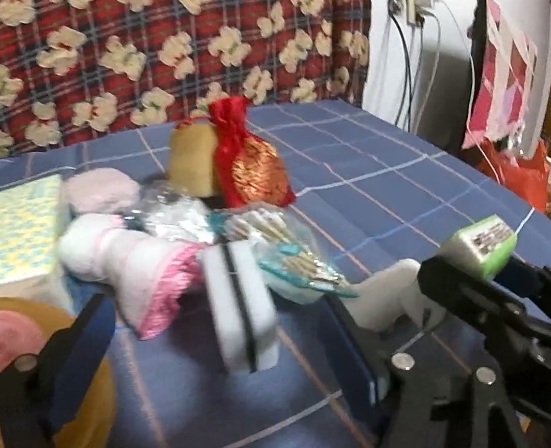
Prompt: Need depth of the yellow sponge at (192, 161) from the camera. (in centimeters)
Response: Close to 26.5 cm.

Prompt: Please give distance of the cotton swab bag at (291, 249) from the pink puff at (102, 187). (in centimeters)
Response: I'd say 18.2 cm.

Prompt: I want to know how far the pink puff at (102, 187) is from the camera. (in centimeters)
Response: Roughly 25.0 cm from the viewpoint.

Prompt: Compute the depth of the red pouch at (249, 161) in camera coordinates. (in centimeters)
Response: 26.5 cm, roughly.

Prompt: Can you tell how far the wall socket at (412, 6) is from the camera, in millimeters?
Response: Around 658 mm.

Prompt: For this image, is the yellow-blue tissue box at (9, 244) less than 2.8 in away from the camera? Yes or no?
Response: no

